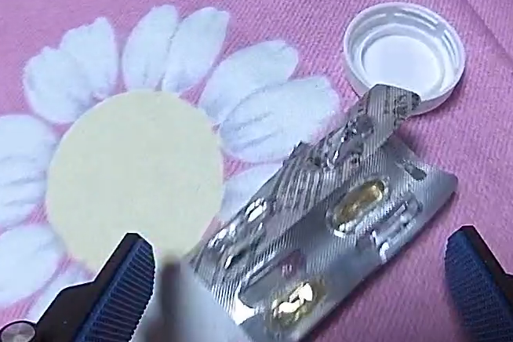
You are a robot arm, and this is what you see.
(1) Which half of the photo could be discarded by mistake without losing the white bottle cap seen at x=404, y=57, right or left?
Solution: left
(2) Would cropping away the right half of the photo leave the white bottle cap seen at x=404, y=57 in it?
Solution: no
